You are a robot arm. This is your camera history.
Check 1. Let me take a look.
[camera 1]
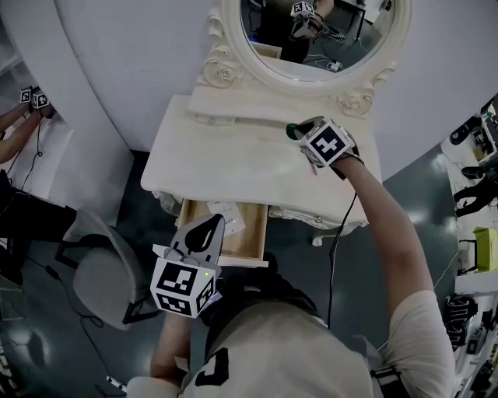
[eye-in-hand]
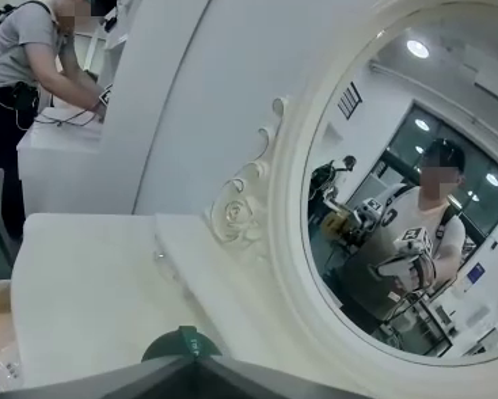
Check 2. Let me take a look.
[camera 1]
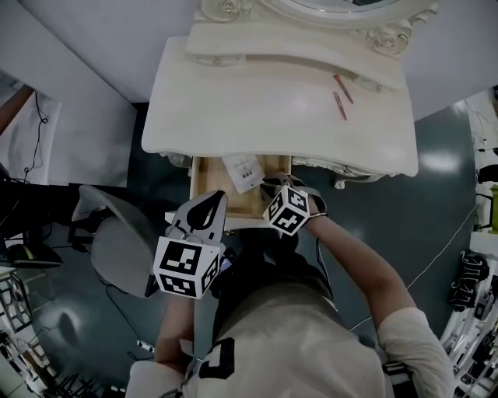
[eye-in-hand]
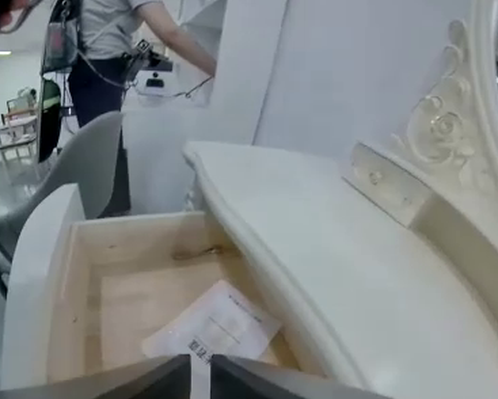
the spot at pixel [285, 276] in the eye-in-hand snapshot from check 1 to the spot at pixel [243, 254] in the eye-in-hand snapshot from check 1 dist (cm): 10.8
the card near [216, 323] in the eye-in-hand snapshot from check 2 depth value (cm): 22.2
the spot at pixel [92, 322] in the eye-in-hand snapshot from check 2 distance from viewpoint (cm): 16.8
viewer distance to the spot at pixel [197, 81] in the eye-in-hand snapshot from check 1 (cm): 74.0
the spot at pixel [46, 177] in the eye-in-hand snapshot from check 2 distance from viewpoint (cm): 28.9
